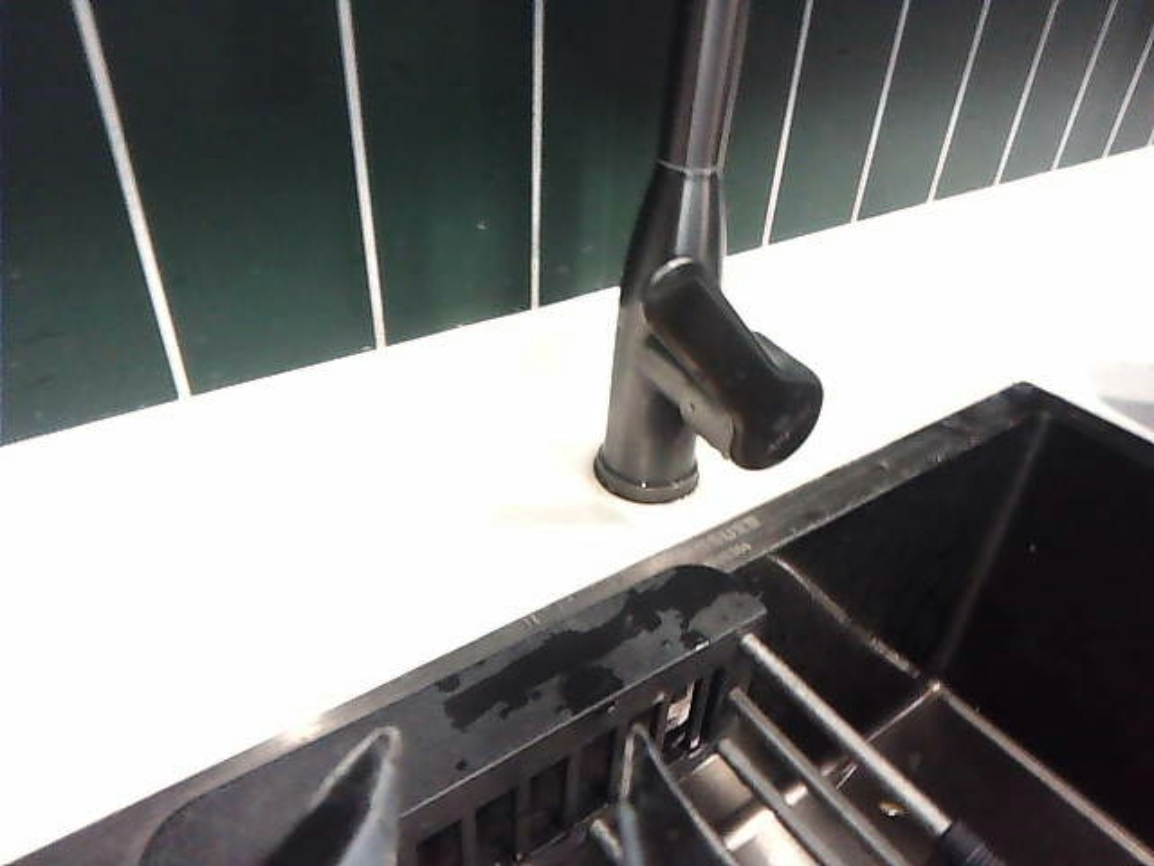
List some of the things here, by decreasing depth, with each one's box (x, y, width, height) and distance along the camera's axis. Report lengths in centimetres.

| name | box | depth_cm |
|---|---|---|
| black sink | [20, 386, 1134, 480] | 49.0 |
| black dish rack | [141, 567, 770, 299] | 26.8 |
| black faucet | [595, 0, 227, 503] | 25.5 |

